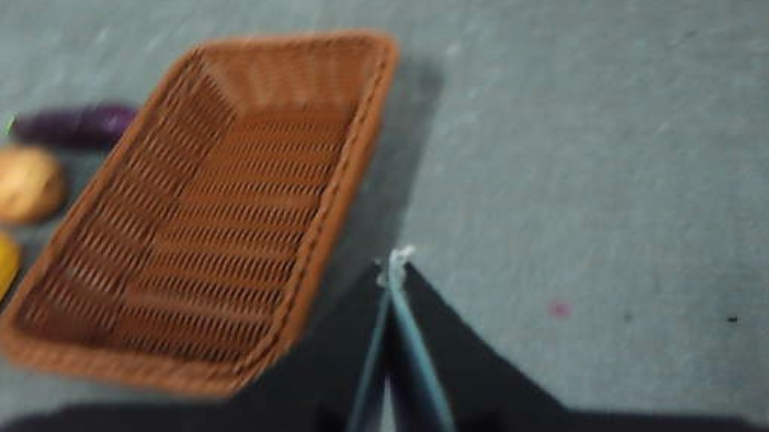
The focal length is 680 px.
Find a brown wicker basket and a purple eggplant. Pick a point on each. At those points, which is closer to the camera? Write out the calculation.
Brown wicker basket: pixel (172, 281), depth ≈ 45.4 cm
Purple eggplant: pixel (86, 127), depth ≈ 56.5 cm
Compare the depths: 45.4 < 56.5
Answer: brown wicker basket
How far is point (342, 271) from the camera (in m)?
0.44
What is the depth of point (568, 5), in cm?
57.1
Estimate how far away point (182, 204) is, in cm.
50.4
